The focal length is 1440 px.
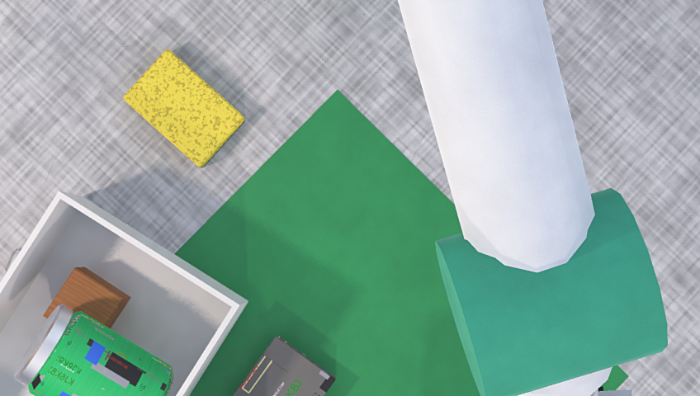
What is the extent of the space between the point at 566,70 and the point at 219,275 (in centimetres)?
41.1

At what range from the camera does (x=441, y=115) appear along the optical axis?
85.1 cm

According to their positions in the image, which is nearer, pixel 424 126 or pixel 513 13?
pixel 513 13

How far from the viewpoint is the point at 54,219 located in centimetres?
137.4

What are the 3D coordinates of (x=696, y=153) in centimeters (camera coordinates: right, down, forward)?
(35.3, -4.6, 146.8)

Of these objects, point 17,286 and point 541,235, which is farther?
point 17,286

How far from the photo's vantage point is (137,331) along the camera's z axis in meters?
1.457

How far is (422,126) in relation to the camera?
1.469 metres

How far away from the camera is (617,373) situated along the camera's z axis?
1458 mm

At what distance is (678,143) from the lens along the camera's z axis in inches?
57.81

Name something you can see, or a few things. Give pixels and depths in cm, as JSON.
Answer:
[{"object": "cube", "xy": [90, 297], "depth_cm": 140.2}]

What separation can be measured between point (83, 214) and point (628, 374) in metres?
0.575

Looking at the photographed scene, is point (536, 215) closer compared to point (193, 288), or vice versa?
point (536, 215)

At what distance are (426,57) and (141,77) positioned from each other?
0.657 m

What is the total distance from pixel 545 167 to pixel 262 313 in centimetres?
66.2

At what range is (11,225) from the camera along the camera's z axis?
57.65 inches

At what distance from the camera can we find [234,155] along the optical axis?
1.467m

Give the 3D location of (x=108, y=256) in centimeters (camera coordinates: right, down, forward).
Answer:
(-24.5, 6.0, 145.9)
